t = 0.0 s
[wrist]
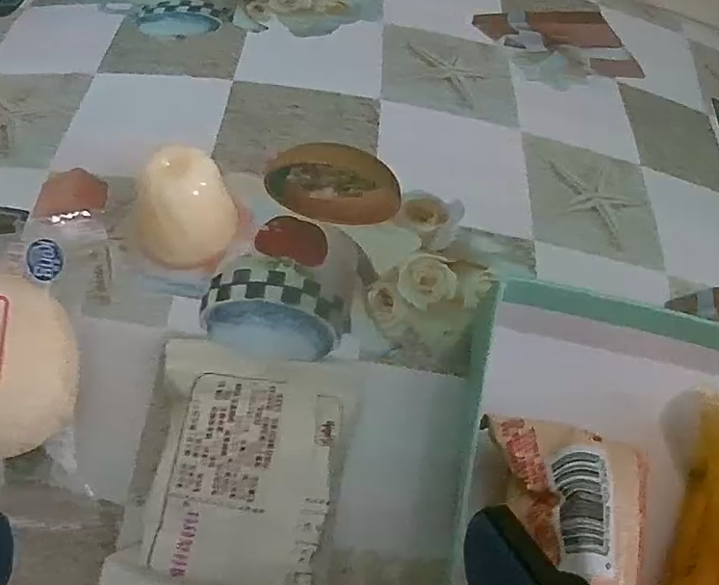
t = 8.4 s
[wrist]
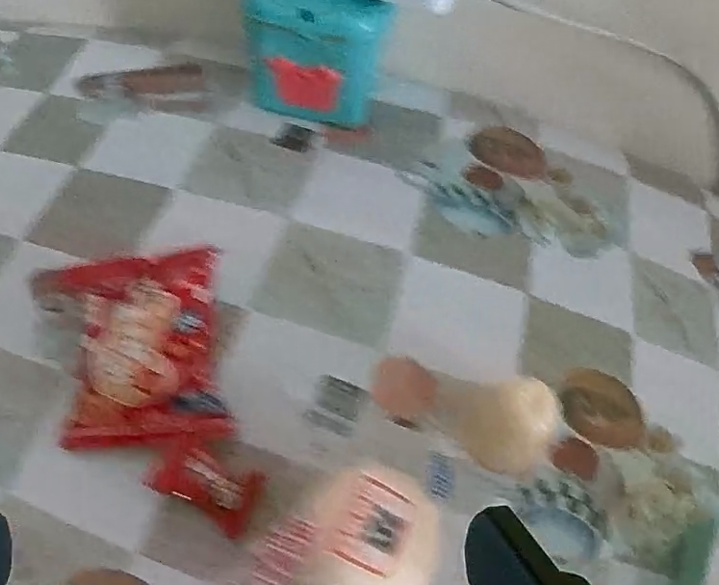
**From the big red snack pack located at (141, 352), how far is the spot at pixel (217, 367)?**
~45mm

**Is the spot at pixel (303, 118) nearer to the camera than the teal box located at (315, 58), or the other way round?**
the teal box located at (315, 58)

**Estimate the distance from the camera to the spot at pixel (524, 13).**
~341mm

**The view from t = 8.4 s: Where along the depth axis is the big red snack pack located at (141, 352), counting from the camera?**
~221mm

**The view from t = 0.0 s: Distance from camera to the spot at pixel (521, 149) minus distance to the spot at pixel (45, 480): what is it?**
~92mm

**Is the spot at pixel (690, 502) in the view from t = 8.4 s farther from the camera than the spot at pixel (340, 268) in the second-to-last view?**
yes

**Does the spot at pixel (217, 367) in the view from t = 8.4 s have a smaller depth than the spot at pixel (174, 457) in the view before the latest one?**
no

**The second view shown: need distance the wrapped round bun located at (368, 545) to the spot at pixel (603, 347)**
~179mm

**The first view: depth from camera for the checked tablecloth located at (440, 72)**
~271mm

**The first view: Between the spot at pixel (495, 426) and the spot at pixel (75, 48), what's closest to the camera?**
the spot at pixel (495, 426)

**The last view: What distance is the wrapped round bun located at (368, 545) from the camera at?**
~185mm

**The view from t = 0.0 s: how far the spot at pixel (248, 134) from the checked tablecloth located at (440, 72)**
~101mm

